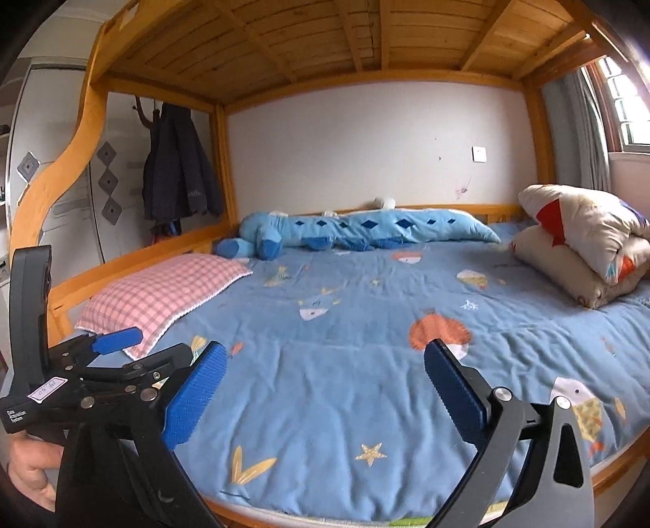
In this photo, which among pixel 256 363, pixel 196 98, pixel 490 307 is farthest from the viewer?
pixel 196 98

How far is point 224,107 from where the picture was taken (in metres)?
1.271

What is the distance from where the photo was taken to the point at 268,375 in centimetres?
41.6

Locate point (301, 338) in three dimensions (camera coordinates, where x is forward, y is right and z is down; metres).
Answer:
(0.530, -0.048, 0.143)

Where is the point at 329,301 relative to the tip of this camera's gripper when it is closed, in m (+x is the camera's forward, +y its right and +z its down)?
(0.575, 0.014, 0.045)

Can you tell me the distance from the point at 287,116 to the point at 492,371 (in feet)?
5.069

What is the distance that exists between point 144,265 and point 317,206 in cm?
98.0

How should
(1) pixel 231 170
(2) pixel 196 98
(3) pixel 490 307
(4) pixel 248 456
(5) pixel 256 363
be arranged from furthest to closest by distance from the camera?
(1) pixel 231 170 → (2) pixel 196 98 → (3) pixel 490 307 → (5) pixel 256 363 → (4) pixel 248 456

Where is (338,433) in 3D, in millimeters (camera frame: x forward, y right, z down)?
(285, 20, 215)

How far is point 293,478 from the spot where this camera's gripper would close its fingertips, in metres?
0.235

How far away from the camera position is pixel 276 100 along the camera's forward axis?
4.092ft

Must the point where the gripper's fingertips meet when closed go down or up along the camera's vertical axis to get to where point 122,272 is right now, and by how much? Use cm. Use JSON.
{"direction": "up", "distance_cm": 3.9}

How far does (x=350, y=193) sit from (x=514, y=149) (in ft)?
3.599

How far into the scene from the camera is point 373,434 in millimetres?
275

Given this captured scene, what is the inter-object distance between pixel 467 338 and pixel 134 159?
210.1 centimetres

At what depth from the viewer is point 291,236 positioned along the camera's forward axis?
4.243 ft

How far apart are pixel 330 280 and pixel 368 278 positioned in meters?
0.135

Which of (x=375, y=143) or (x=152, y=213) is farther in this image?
(x=375, y=143)

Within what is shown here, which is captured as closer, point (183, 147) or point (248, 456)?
point (248, 456)

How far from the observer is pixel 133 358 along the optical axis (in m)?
0.444

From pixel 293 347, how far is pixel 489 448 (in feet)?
1.568

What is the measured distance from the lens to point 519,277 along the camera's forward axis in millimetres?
657

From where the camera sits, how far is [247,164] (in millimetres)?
1422

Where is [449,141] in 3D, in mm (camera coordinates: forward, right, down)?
(1144, 710, -743)

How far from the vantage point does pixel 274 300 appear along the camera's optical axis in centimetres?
75.7

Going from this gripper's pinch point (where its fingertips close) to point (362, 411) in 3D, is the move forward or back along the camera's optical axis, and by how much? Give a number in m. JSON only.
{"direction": "forward", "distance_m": 0.185}

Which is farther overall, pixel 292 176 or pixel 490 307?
pixel 292 176
